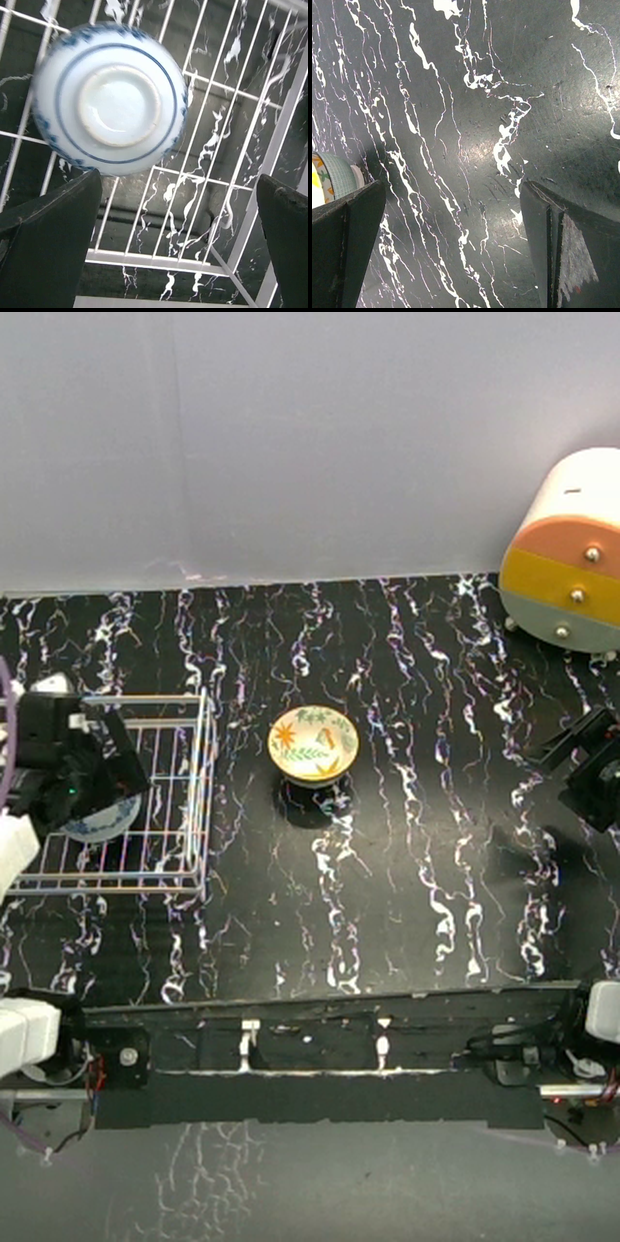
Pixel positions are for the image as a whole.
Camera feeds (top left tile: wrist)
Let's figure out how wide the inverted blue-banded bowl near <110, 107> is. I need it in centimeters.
9.8 cm.
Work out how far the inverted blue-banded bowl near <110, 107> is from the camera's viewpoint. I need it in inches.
6.5 in.
